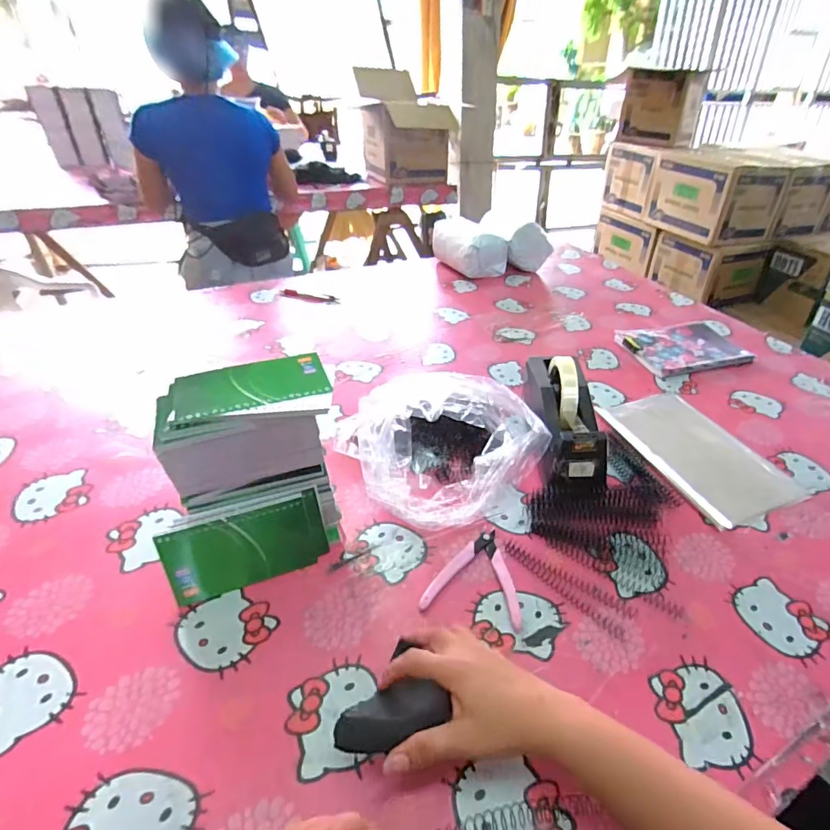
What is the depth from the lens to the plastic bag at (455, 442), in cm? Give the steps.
Edges: (499, 383), (383, 508)
Actual size parallel to the image plane ≈ 20.7 cm
Size in pixels = √((499 − 383)² + (508 − 383)²) = 171 px
Focal length ≈ 480 px
Depth = focal length × actual size / size in pixels = 480 × 20.7 / 171 = 58.1 cm
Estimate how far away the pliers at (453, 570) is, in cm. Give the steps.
Edges: (418, 603), (520, 603)
Actual size parallel to the image plane ≈ 10.8 cm
Size in pixels = 520 − 418 = 102 px
Depth = focal length × actual size / size in pixels = 480 × 10.8 / 102 = 50.8 cm
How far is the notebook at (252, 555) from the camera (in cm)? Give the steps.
Edges: (162, 568), (322, 513)
Actual size parallel to the image plane ≈ 16.9 cm
Size in pixels = √((322 − 162)² + (568 − 513)²) = 169 px
Depth = focal length × actual size / size in pixels = 480 × 16.9 / 169 = 48.0 cm
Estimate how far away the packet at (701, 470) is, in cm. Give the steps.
Edges: (596, 407), (754, 521)
Actual size parallel to the image plane ≈ 27.5 cm
Size in pixels = √((754 − 596)² + (521 − 407)²) = 195 px
Depth = focal length × actual size / size in pixels = 480 × 27.5 / 195 = 67.7 cm
